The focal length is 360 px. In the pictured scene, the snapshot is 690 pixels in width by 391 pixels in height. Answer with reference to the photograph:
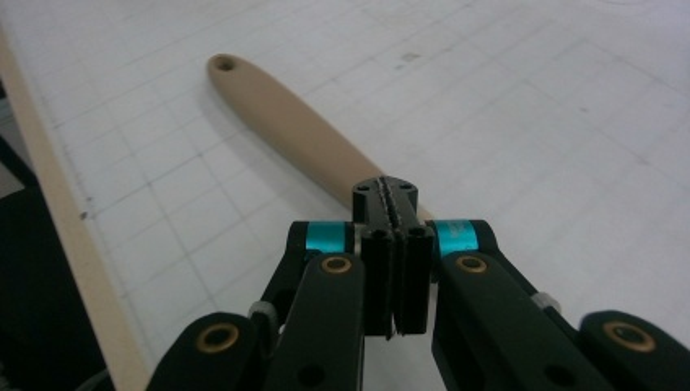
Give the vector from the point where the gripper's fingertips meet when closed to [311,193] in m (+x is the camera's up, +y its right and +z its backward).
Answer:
(0.007, -0.021, -0.016)

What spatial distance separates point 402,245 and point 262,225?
0.071 meters

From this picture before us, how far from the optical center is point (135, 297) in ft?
0.394

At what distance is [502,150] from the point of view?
14.3cm

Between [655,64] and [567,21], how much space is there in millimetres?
45

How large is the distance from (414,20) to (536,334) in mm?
179

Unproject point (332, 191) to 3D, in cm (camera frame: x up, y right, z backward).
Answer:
(0.1, -0.4, -12.4)

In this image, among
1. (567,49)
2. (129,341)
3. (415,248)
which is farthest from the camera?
(567,49)

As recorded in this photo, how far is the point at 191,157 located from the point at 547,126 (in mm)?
150

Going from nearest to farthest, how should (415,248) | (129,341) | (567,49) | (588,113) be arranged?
(415,248), (129,341), (588,113), (567,49)

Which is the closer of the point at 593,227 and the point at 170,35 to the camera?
the point at 593,227

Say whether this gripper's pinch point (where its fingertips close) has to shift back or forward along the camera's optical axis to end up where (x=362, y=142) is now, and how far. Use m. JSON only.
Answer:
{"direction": "forward", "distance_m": 0.035}

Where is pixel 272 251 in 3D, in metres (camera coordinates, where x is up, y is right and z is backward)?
(-0.020, -0.026, -0.126)

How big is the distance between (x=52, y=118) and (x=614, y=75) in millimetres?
262

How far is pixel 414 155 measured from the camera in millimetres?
143

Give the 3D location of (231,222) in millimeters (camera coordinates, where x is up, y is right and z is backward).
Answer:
(-10, -42, -132)

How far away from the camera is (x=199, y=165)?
14.5cm

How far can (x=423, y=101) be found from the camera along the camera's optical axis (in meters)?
0.158

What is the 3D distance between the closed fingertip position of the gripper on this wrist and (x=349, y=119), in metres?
0.058

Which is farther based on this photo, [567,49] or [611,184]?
[567,49]

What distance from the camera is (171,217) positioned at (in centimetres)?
13.4

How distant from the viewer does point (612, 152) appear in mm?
141

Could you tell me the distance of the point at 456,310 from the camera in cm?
6.2

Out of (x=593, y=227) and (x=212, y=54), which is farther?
(x=212, y=54)

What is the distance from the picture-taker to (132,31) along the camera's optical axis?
0.193 meters

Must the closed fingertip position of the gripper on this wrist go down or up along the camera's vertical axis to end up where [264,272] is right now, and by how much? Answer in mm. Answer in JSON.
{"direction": "down", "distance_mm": 20}

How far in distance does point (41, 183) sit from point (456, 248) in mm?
169
